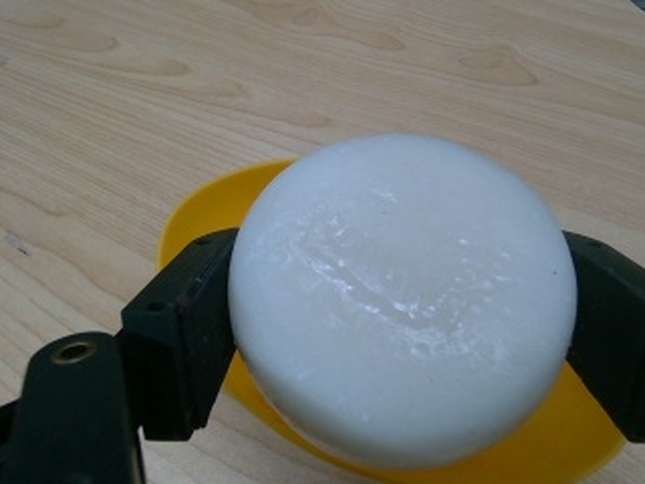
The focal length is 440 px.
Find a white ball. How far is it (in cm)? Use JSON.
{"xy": [402, 281], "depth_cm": 7.3}
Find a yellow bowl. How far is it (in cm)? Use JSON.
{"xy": [569, 438], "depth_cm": 9.7}
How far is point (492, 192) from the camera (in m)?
0.082
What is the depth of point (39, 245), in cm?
19.0
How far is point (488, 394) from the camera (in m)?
0.067
